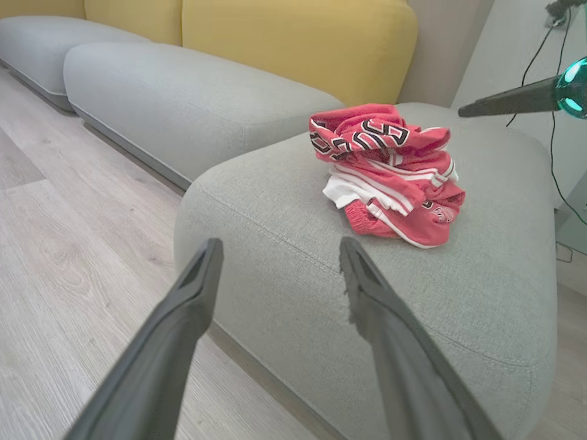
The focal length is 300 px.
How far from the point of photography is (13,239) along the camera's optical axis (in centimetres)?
74.8

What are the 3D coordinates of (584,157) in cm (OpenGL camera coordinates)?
(110.7, 23.5, -110.1)

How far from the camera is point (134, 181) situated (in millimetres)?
1056

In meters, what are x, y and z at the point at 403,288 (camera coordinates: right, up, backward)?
(0.125, -0.078, -0.346)

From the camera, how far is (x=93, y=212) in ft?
2.901

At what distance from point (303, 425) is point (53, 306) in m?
0.564

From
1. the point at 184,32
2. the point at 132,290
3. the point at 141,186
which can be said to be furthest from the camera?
the point at 184,32

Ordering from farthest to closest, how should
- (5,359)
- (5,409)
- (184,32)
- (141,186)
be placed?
(184,32) → (141,186) → (5,359) → (5,409)

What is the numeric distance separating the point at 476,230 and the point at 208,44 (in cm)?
155.5

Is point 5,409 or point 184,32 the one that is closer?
point 5,409

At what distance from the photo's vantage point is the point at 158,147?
3.179 ft

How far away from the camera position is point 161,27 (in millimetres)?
1610

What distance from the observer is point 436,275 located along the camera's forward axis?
354 mm

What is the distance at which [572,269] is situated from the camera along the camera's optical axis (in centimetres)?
104.1

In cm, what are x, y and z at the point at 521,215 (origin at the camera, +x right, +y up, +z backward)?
(37.4, 0.8, -49.0)

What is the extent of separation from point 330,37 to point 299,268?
40.38 inches

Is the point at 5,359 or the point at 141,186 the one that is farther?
the point at 141,186

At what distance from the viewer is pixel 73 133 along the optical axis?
4.238 feet

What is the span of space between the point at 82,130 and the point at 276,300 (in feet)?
4.705

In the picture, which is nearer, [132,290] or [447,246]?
[447,246]

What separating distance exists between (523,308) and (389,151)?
9.40 inches

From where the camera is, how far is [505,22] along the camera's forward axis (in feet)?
3.623

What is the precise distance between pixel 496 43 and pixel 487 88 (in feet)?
0.560
